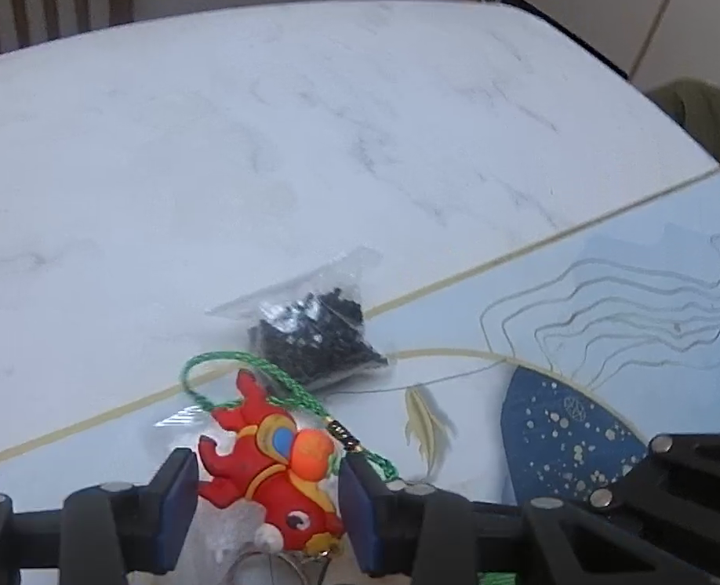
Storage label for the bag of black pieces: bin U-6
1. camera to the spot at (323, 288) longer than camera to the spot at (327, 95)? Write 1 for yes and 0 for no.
0
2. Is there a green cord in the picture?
Yes, there is a green braided cord on the table.
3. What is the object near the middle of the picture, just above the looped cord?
It is a clear plastic bag holding small black pieces.
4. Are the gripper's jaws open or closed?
They are open.
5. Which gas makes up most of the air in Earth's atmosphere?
Nitrogen makes up most of the air in Earth's atmosphere.
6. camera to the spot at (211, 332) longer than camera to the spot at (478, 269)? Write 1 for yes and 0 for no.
0
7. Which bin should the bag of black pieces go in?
Bin U-6
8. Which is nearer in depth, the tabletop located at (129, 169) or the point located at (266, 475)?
The point located at (266, 475).
